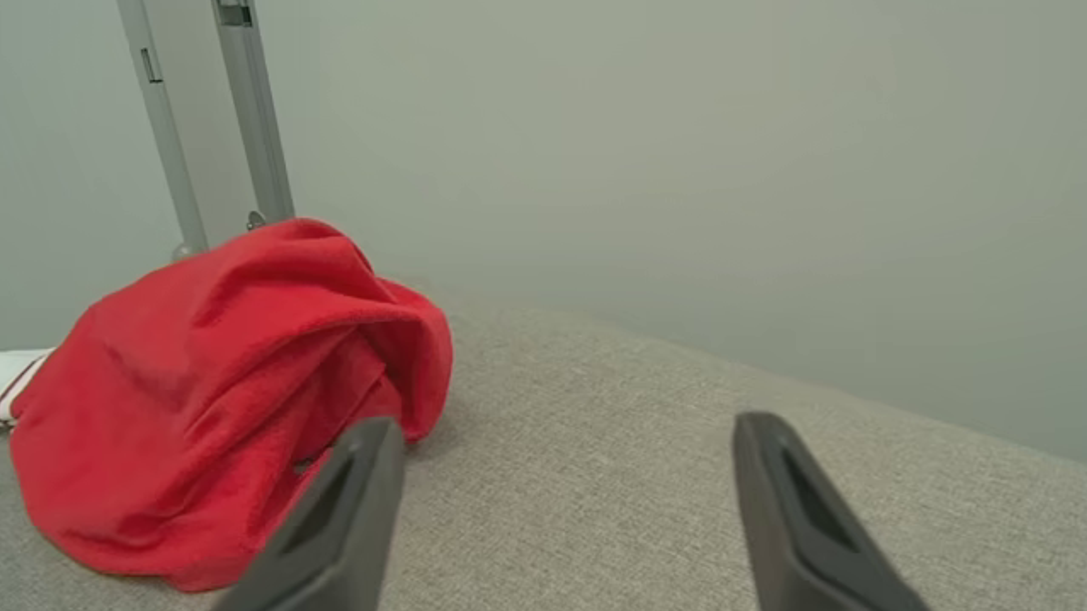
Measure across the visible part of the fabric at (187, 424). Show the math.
Physical size ≈ 15.2 cm
Opposite edges: (46, 532), (378, 279)
Apparent size = √((378 - 46)² + (532 - 279)²) = 417 px
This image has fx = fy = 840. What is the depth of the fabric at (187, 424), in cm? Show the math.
Depth = focal length × physical size / apparent size = 840 × 15.2 / 417 = 30.6 cm
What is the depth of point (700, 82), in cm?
61.4
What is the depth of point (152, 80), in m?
0.780
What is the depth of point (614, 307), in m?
0.742
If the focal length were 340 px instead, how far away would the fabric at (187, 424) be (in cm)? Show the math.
Depth = focal length × physical size / apparent size = 340 × 15.2 / 417 = 12.4 cm
